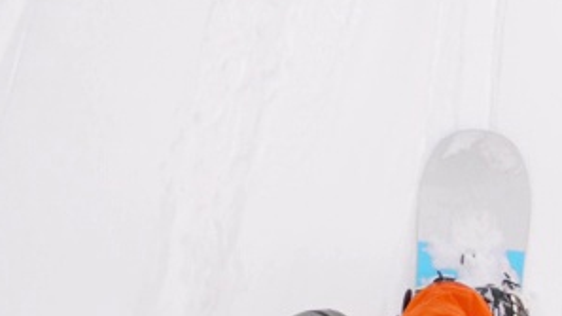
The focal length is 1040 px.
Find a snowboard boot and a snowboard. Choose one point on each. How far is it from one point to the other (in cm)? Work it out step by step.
Snowboard boot: pixel (496, 305), depth ~ 232.3 cm
Snowboard: pixel (474, 212), depth ~ 254.8 cm
Offset in the image plane ~ 18.9 cm
Depth offset = 254.8 - 232.3 = 22.5 cm
Distance = sqrt(offset in the image plane**2 + depth offset**2) = sqrt(18.9**2 + 22.5**2) = 29.4 cm
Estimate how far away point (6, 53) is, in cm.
287.4
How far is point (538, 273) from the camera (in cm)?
239.1
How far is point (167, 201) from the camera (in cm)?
255.2
